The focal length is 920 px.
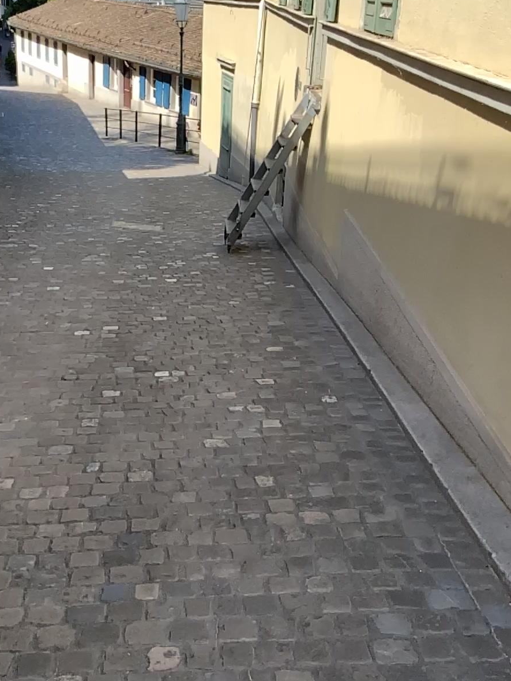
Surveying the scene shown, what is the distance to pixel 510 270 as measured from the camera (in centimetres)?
320

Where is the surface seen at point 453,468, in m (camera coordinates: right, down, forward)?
(0.74, 0.48, 3.47)

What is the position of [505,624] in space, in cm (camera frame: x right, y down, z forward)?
(67, 76, 249)

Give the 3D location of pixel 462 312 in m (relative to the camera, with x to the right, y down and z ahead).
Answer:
(0.81, -0.11, 3.67)

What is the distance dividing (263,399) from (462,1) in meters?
1.90

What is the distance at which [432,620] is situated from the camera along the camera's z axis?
2.50 meters

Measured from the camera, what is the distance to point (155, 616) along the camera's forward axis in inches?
98.9

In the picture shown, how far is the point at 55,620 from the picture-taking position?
249 centimetres

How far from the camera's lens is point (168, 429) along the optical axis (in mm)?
3921

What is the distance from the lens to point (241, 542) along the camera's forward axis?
2.94 m

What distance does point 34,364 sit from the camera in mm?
4792

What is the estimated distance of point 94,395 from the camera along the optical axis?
4345 mm

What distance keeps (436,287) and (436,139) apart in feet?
2.11

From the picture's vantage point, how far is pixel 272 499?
129 inches
